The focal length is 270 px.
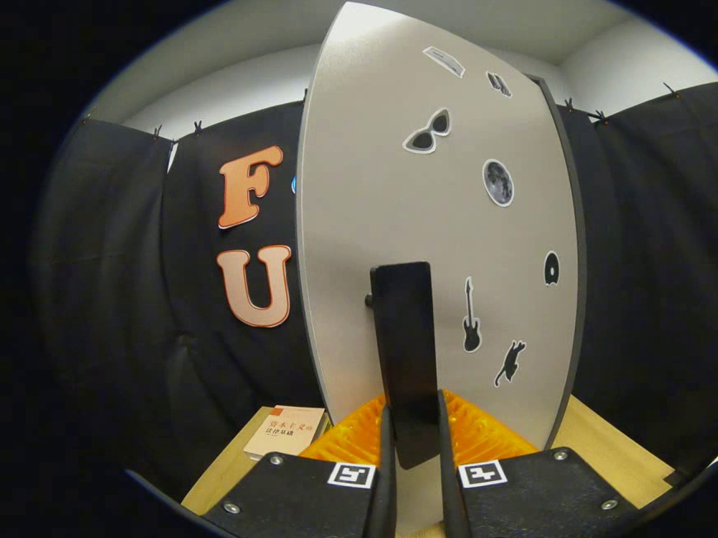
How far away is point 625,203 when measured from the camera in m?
0.620

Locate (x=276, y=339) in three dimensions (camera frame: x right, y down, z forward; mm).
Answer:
(-274, 252, 820)

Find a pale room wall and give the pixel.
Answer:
(244,97)

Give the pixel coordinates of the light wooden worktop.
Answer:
(607, 452)

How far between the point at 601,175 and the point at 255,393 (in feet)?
5.324

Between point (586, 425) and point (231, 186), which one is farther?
point (231, 186)

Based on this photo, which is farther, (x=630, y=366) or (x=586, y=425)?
(x=630, y=366)

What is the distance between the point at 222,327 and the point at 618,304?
4.840ft

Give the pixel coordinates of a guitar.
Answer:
[468,321]

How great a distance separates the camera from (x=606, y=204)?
2.188ft

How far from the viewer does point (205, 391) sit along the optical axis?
860 mm

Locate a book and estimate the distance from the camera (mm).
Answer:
(287,432), 527 mm

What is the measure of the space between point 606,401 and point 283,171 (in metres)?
1.624

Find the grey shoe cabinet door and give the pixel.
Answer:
(392, 205)

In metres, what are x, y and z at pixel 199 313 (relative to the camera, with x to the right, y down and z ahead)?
(-0.608, 0.173, 0.876)

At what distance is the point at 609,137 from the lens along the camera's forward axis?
0.610 meters

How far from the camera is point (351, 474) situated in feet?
0.209

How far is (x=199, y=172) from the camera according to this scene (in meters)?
0.872

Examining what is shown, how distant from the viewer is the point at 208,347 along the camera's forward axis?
2.868 ft

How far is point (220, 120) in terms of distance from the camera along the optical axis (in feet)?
2.867

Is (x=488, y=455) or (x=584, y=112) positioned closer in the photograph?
(x=488, y=455)

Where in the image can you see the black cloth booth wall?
(128,287)

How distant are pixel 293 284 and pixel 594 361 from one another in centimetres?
114.5
